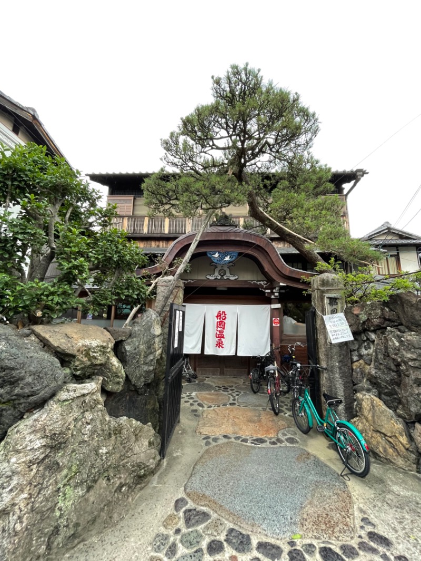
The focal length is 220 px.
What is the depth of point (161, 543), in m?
2.488
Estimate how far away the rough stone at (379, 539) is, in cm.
253.7
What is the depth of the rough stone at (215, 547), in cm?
244.1
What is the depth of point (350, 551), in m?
2.408
